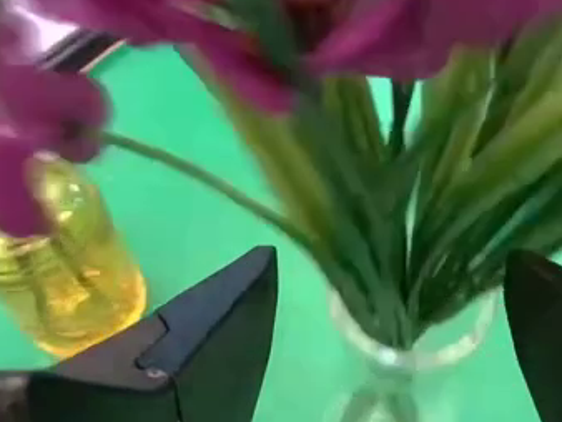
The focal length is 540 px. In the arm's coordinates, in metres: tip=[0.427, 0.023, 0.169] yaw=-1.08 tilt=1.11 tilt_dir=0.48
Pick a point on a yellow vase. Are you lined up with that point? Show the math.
Yellow vase: at (65, 279)
Where the gripper would land, going straight down: (372, 337)
Error right in the image ≈ -0.129 m
Error up in the image ≈ 0.075 m
Image right, in the arm's axes = (cos(yaw), sin(yaw)) = (cos(-1.08), sin(-1.08)) = (0.471, -0.882)
Image up, in the arm's axes = (-sin(yaw), cos(yaw)) = (0.882, 0.471)
Move = error right × image right + error up × image up = -0.129 × (0.471, -0.882) + 0.075 × (0.882, 0.471) = (0.005, 0.149) m
New position = tip + move = (0.427, 0.023) + (0.005, 0.149) = (0.432, 0.172) m
Length of the move = √(0.005² + 0.149²) = 0.149 m
Lined up (within 0.02 m)? 0.149 ≥ 0.02, so no
